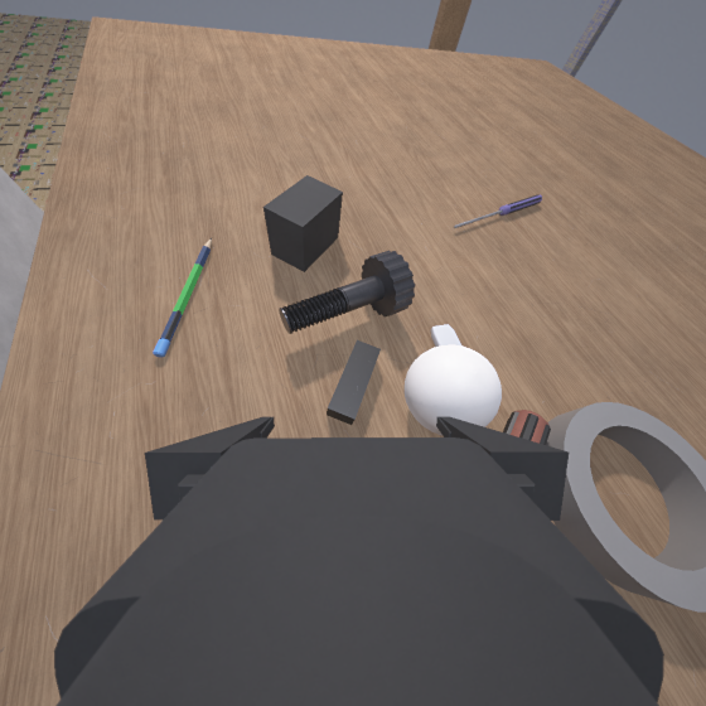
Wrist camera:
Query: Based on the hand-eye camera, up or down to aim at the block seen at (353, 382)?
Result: up
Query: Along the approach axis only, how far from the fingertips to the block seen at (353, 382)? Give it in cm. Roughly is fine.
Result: 3cm
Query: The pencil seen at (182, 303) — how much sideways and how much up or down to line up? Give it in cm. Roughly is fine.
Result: left 13cm, up 6cm
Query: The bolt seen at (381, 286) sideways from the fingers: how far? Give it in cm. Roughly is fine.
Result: right 2cm
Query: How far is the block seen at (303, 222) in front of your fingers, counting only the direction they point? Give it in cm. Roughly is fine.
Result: 8cm
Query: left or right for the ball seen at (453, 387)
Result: right
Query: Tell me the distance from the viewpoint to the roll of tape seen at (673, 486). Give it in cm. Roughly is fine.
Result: 17cm
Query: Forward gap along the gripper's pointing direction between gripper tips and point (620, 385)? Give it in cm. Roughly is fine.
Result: 8cm
